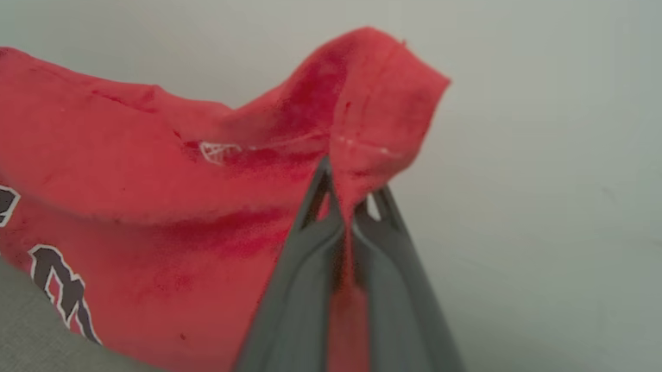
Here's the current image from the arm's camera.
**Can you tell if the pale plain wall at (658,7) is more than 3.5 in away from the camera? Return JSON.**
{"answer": true}

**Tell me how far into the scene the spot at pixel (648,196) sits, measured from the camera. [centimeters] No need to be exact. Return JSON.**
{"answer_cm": 28}

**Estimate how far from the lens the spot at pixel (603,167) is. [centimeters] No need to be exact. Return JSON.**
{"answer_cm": 28}

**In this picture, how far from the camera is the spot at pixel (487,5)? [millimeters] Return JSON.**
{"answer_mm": 247}

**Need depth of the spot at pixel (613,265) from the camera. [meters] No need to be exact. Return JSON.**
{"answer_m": 0.32}

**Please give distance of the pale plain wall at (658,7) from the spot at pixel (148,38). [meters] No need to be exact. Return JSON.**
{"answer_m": 0.37}

